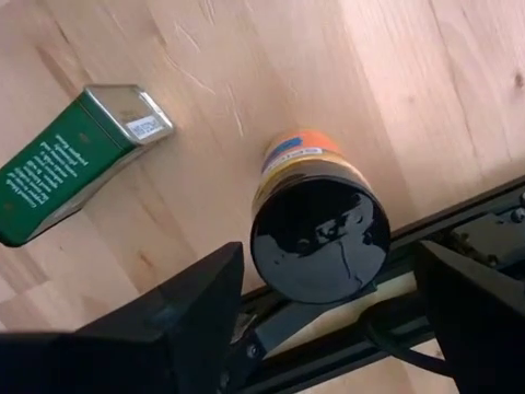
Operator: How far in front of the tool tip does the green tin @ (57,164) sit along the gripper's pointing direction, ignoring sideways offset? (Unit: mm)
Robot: That'd be 50 mm.
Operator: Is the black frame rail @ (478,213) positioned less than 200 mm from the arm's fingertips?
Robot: Yes
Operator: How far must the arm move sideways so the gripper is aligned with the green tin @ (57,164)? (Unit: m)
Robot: Maybe 0.114 m to the left.
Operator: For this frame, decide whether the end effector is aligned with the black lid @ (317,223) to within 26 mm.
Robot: Yes
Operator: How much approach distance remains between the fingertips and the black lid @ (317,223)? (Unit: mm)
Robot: 6 mm in the pointing direction.
